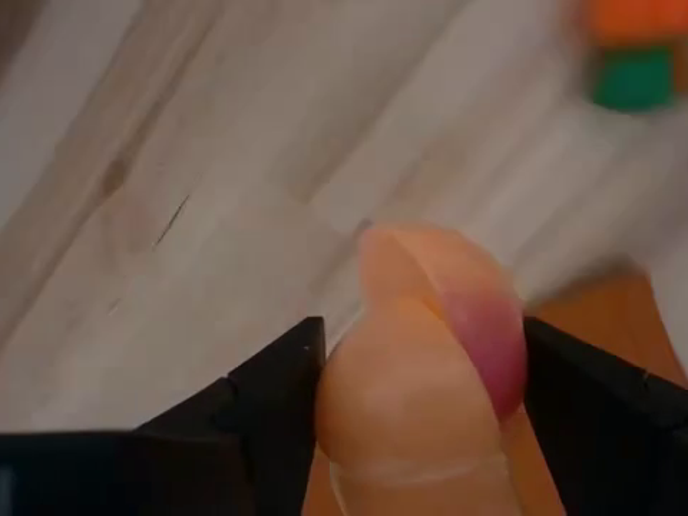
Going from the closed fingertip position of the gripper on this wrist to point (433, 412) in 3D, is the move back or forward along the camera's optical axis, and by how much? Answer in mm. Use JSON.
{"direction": "back", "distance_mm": 32}

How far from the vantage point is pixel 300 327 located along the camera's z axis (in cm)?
10.1

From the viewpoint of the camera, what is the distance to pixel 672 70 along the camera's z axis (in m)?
0.150

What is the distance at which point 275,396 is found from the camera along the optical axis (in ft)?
0.229

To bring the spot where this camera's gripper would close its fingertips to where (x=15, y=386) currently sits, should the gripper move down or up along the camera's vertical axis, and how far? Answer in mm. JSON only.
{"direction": "down", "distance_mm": 39}

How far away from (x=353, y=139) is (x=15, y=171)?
13.4 centimetres

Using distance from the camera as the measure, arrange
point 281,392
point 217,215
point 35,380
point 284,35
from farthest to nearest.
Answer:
point 35,380, point 217,215, point 284,35, point 281,392

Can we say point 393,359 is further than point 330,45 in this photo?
No

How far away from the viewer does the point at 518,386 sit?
0.292ft

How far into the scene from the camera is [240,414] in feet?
0.208

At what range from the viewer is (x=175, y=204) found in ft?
0.646

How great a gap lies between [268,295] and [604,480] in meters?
0.161

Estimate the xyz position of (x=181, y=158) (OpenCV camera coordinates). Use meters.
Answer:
(-0.065, -0.040, 0.191)

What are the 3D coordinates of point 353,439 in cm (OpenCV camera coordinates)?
(0.2, 3.2, 8.0)

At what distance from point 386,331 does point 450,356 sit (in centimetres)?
1.3

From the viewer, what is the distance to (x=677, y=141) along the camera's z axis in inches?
7.44

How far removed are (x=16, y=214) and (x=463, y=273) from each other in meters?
0.190

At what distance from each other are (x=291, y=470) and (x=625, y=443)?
0.052m

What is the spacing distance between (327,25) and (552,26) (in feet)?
0.287

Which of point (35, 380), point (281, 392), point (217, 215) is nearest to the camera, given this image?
point (281, 392)

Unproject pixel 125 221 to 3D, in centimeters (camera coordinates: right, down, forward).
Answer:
(-9.0, -1.5, 19.9)

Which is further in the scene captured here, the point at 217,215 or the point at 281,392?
the point at 217,215

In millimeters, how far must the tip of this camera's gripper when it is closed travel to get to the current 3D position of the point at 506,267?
115

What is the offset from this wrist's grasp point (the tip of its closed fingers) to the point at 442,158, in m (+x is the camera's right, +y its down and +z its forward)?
(0.023, -0.062, 0.083)

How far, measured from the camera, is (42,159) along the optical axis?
19.1 centimetres

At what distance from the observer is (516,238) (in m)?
0.203

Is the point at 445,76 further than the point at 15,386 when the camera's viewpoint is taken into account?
No
